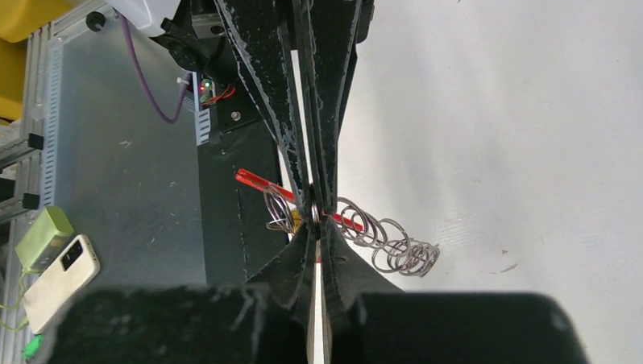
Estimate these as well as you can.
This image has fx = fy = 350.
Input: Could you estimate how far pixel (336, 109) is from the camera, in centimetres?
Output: 11.9 cm
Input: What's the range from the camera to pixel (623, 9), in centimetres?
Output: 35.9 cm
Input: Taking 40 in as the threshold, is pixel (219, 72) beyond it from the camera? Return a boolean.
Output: false
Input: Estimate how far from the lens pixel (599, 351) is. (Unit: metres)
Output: 0.305 m
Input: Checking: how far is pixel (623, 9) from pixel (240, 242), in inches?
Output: 20.1 in
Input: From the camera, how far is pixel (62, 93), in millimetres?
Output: 719 mm
